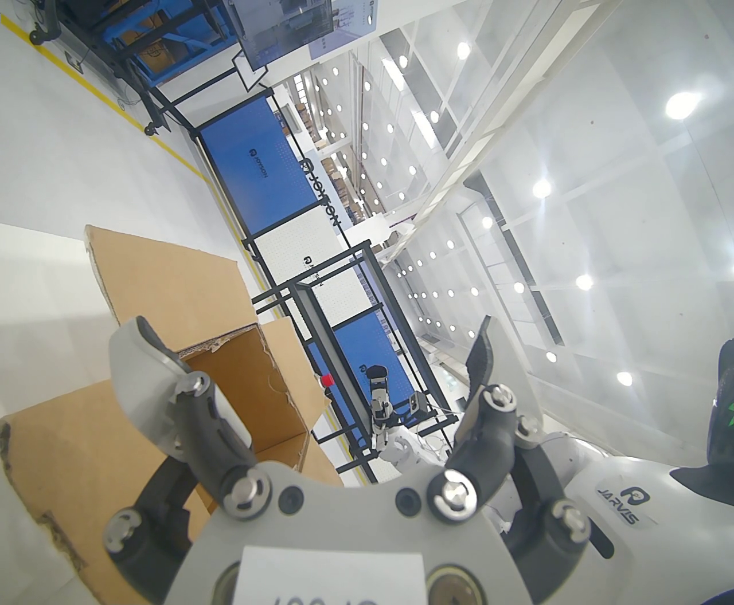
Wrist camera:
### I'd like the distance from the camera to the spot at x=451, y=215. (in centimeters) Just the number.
603

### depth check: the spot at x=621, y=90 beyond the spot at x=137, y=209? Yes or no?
yes

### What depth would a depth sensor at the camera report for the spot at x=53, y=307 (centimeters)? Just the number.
31

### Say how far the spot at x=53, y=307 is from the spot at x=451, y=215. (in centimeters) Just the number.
660

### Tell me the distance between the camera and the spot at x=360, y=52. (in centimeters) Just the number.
446

